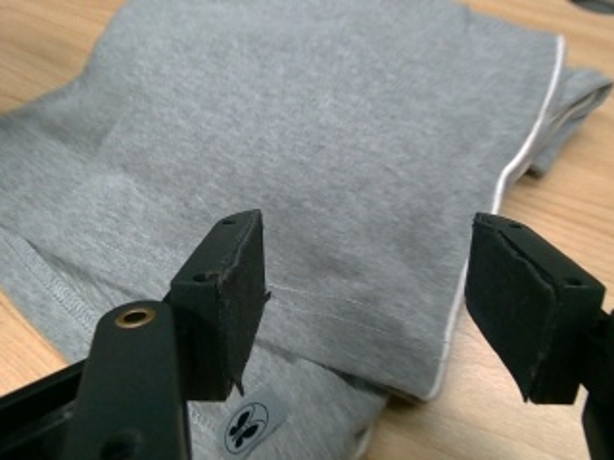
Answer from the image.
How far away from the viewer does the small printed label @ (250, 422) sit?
12.7 cm

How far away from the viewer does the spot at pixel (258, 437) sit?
12.1 cm

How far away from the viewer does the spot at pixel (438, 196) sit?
14.1 cm

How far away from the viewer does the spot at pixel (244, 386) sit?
13.9 cm

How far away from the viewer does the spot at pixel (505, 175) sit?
14.3 cm

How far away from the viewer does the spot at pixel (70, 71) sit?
24.9 cm

